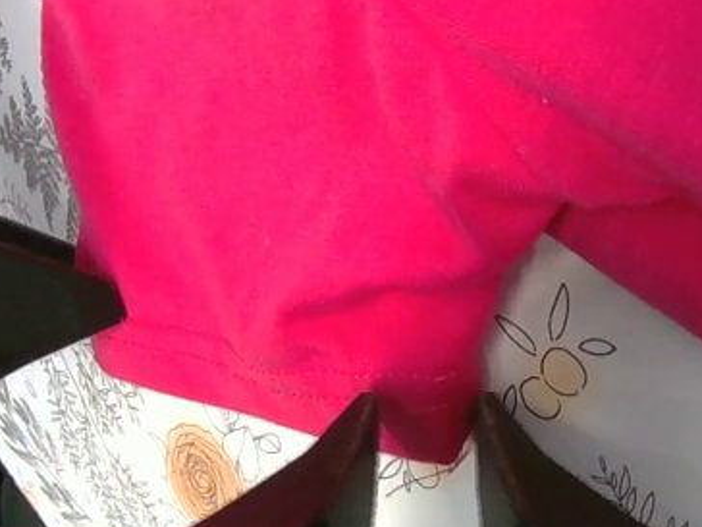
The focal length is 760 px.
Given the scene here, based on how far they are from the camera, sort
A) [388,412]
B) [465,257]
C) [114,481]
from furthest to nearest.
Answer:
[114,481] → [388,412] → [465,257]

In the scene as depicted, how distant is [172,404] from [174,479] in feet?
0.093

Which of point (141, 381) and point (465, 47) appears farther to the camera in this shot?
point (141, 381)

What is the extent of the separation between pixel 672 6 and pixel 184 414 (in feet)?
0.601

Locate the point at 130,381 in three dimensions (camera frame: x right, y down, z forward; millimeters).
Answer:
(-65, 35, 232)

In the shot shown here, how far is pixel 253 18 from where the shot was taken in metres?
0.149

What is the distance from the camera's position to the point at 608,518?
81mm

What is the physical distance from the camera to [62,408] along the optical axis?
0.937 ft

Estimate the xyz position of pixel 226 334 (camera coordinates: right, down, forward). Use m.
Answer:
(-0.029, 0.017, 0.184)

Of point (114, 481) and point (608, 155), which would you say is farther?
point (114, 481)

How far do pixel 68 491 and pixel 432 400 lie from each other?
208mm

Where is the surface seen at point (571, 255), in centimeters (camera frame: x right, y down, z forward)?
(3.8, -0.1, 12.8)

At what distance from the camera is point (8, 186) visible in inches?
10.74

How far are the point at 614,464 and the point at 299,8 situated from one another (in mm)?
99

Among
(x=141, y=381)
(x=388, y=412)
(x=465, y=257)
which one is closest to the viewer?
(x=465, y=257)

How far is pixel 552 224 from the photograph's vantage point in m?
0.124

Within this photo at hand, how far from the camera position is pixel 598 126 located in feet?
0.318

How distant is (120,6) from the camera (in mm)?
181

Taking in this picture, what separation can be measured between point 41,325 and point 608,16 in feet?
0.550

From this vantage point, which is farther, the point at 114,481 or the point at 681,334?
the point at 114,481

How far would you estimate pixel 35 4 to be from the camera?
233mm

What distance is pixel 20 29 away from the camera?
0.242 metres

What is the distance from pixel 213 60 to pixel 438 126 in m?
0.065
